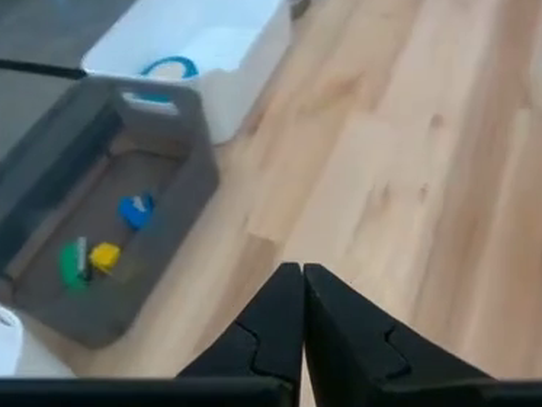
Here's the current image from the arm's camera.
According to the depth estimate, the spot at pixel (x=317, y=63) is 47.5cm from the camera.
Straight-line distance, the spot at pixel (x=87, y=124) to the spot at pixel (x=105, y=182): 5.5cm.
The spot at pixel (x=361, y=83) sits 44.2cm from the camera.
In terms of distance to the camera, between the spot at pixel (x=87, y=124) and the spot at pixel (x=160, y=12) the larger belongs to the spot at pixel (x=160, y=12).
